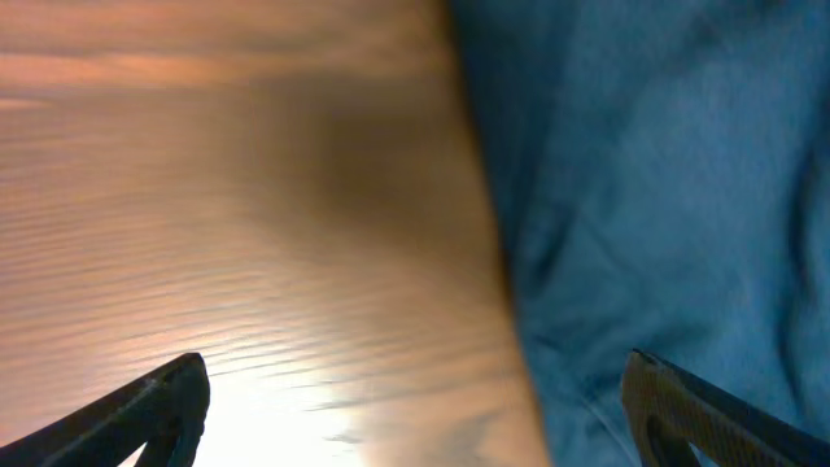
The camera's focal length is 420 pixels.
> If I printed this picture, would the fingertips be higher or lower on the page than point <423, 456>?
higher
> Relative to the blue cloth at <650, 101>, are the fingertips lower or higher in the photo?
lower
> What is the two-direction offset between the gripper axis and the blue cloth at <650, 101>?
right: 12.9 cm, up: 4.1 cm
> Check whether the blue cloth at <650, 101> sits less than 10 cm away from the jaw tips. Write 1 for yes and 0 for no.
0
